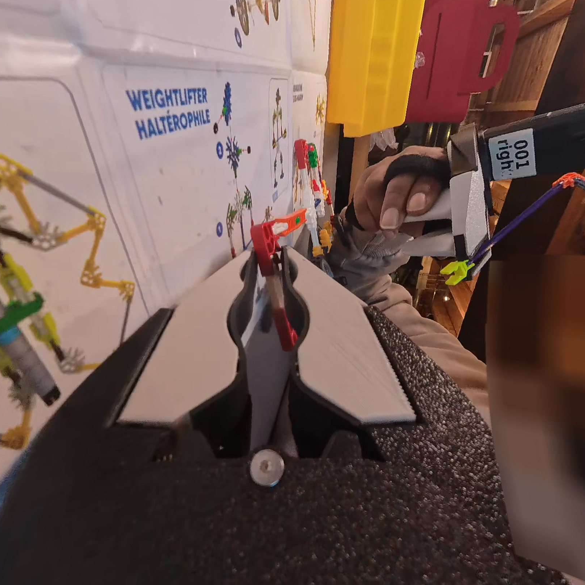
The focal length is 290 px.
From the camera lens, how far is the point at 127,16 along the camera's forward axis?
0.07m

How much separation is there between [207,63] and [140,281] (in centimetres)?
8.6

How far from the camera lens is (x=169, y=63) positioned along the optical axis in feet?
0.28

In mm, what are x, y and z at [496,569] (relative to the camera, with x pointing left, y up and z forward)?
(-28, -39, 44)

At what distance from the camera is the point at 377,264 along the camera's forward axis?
0.39 meters

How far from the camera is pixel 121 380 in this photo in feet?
0.23

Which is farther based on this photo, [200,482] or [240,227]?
[240,227]

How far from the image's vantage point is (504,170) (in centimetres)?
26.8

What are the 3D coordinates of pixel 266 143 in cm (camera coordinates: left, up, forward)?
(1.7, 9.5, 18.1)

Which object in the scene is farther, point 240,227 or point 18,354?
point 240,227

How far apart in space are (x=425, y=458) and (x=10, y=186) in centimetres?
9.3

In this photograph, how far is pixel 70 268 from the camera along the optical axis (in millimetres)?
62

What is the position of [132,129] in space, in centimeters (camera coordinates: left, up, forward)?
(4.3, 4.4, 7.4)

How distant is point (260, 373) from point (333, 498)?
186 millimetres

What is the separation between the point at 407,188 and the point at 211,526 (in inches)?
8.95

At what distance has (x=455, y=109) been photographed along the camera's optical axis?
86.5 cm

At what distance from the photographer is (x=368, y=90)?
1.241 ft

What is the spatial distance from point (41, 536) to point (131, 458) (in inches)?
0.60

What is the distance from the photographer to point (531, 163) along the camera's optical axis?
252mm

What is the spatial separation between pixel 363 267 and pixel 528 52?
6.93m
